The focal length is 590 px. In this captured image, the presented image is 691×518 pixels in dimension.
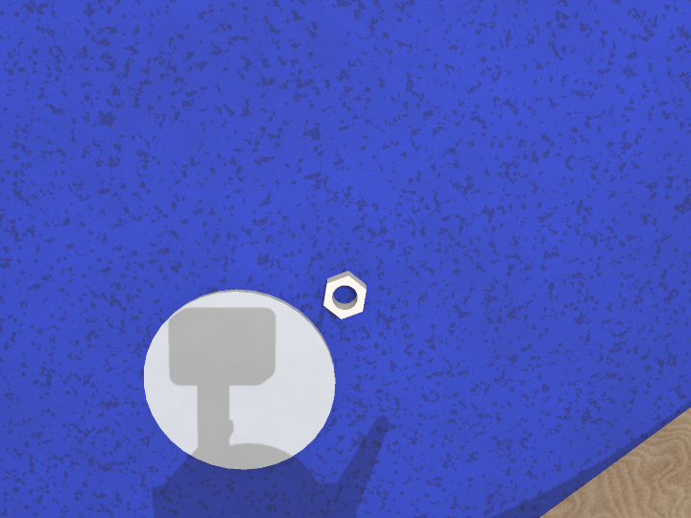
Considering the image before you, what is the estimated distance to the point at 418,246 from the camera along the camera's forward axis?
291 mm

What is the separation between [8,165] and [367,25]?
18.2 centimetres

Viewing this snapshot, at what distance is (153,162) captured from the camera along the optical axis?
0.924 feet

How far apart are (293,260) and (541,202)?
0.124 metres

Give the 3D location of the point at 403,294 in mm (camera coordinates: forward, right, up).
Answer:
(296, 29, -18)

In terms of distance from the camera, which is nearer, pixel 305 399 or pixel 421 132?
pixel 421 132

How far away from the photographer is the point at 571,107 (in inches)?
10.89

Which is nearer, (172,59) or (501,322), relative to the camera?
(172,59)

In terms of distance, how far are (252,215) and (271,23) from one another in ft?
0.290

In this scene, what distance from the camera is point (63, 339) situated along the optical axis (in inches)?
11.86

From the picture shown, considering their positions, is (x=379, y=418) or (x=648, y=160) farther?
(x=379, y=418)

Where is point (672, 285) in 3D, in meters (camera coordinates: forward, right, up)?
(0.296, 0.163, -0.013)

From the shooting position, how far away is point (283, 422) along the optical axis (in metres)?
0.307

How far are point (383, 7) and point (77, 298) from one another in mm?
204

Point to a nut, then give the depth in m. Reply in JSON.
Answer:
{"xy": [346, 307], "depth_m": 0.291}

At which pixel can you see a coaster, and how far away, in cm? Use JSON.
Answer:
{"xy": [239, 379], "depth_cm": 30.2}

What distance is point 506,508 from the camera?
1.062ft

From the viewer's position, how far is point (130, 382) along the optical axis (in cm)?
30.6

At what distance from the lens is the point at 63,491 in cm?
32.0
